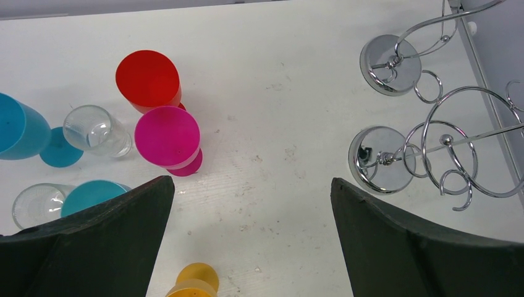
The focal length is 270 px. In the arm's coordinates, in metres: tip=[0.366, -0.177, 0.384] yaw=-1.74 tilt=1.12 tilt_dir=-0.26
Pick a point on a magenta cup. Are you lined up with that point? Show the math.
Magenta cup: at (168, 130)
Going straight down, the gripper lands at: (223, 203)
Gap right in the picture ≈ -0.083 m
Gap up in the picture ≈ 0.088 m
Picture right, in the arm's axes = (cos(yaw), sin(yaw)) = (cos(-1.74), sin(-1.74)) = (-0.168, -0.986)
Picture up, in the arm's axes = (-sin(yaw), cos(yaw)) = (0.986, -0.168)
Move = gap right × picture right + gap up × picture up = -0.083 × (-0.168, -0.986) + 0.088 × (0.986, -0.168) = (0.101, 0.067) m
New position = tip + move = (0.366, -0.177) + (0.101, 0.067) = (0.467, -0.110) m
Length of the move = √(0.101² + 0.067²) = 0.121 m
Lined up (within 0.02 m)? 0.121 ≥ 0.02, so no
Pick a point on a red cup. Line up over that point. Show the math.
Red cup: at (147, 78)
Going straight down, the gripper lands at: (223, 203)
Gap right in the picture ≈ -0.115 m
Gap up in the picture ≈ 0.159 m
Picture right, in the arm's axes = (cos(yaw), sin(yaw)) = (cos(-1.74), sin(-1.74)) = (-0.168, -0.986)
Picture up, in the arm's axes = (-sin(yaw), cos(yaw)) = (0.986, -0.168)
Move = gap right × picture right + gap up × picture up = -0.115 × (-0.168, -0.986) + 0.159 × (0.986, -0.168) = (0.176, 0.087) m
New position = tip + move = (0.366, -0.177) + (0.176, 0.087) = (0.542, -0.090) m
Length of the move = √(0.176² + 0.087²) = 0.196 m
Already lined up (within 0.02 m)? 0.196 ≥ 0.02, so no
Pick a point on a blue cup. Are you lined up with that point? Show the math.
Blue cup: at (24, 126)
Going straight down, the gripper lands at: (223, 203)
Gap right in the picture ≈ -0.255 m
Gap up in the picture ≈ 0.083 m
Picture right, in the arm's axes = (cos(yaw), sin(yaw)) = (cos(-1.74), sin(-1.74)) = (-0.168, -0.986)
Picture up, in the arm's axes = (-sin(yaw), cos(yaw)) = (0.986, -0.168)
Move = gap right × picture right + gap up × picture up = -0.255 × (-0.168, -0.986) + 0.083 × (0.986, -0.168) = (0.125, 0.237) m
New position = tip + move = (0.366, -0.177) + (0.125, 0.237) = (0.491, 0.060) m
Length of the move = √(0.125² + 0.237²) = 0.268 m
Lined up (within 0.02 m)? 0.268 ≥ 0.02, so no
